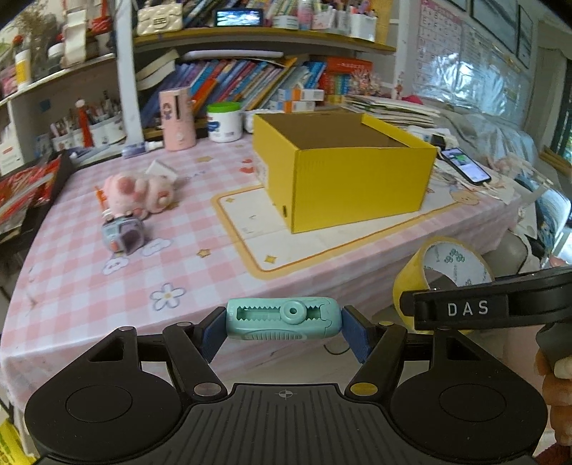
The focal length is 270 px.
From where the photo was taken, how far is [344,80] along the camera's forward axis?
0.883 m

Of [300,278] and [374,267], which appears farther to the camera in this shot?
[374,267]

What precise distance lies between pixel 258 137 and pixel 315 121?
0.415ft

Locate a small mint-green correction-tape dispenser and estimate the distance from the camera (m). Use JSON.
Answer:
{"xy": [282, 317], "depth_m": 0.130}

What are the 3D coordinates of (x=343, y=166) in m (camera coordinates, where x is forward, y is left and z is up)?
(0.309, -0.068, 0.098)

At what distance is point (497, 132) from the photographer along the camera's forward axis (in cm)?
144.2

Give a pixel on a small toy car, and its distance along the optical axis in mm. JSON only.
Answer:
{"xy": [123, 236], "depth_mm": 293}

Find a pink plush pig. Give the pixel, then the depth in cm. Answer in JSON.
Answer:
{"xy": [138, 191], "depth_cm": 33.4}

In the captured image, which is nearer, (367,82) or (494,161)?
(367,82)

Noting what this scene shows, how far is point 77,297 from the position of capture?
247mm

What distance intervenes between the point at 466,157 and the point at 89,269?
86.1cm

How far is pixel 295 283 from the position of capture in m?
0.292

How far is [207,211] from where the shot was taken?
1.283ft

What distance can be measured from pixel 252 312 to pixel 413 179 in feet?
1.107

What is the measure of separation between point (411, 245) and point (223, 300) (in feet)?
0.896

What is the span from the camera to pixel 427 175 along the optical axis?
0.370 meters

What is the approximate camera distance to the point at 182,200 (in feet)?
1.363

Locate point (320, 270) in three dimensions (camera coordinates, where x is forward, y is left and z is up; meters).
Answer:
(0.304, -0.038, -0.027)

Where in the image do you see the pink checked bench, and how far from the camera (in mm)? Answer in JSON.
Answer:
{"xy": [186, 250], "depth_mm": 321}

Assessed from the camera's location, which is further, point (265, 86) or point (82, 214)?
point (265, 86)

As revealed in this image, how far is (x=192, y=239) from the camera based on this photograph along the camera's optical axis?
0.338 m
